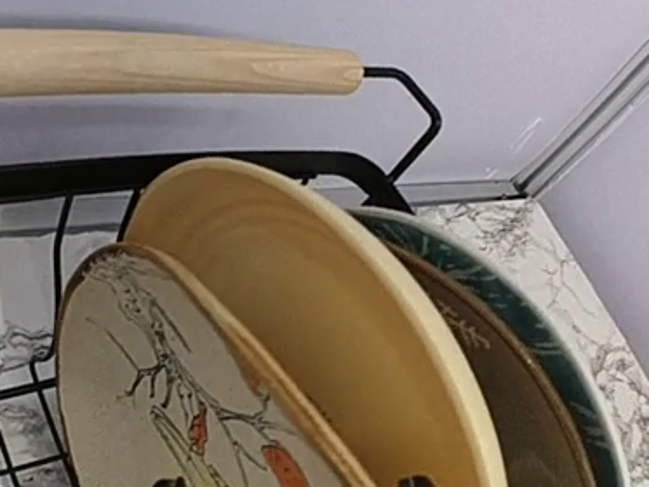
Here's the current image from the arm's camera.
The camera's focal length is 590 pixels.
depth of the spot at (148, 56)
In meters, please. Return JSON.
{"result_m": 0.158}
In this picture, how far from the camera is the spot at (451, 143)? In meters, please. Return JSON.
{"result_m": 0.550}
Which has the lower depth value, the spot at (47, 367) or the spot at (580, 272)? Return JSON.
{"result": "spot at (47, 367)"}
what is the distance from camera to the spot at (609, 260) minus the distance to the spot at (374, 334)
In meters, please. Return JSON.
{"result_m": 0.548}
please estimate depth for the spot at (423, 251)
In meters, please. Return JSON.
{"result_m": 0.164}
Say how far the spot at (374, 334) is from the spot at (609, 260). In meters, please. Return JSON.
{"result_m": 0.646}
Calculate the distance from the spot at (148, 56) to the spot at (423, 251). In meters, please. Return JSON.
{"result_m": 0.097}
